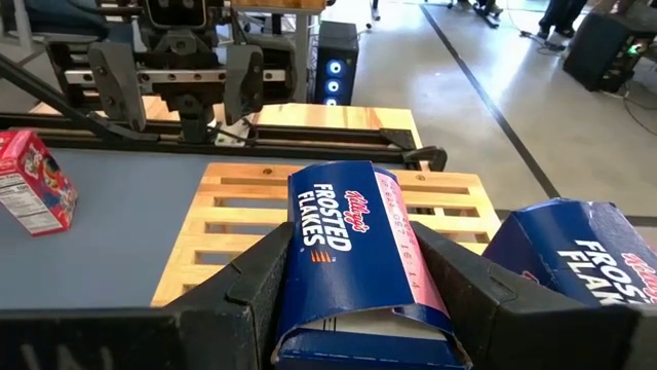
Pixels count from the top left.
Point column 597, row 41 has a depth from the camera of 268cm.
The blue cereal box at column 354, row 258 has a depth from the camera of 8cm.
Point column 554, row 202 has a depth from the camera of 11cm.
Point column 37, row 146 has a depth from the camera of 41cm.
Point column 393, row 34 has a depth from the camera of 356cm.
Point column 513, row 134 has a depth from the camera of 227cm.
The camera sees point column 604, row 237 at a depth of 10cm.
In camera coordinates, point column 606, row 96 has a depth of 274cm.
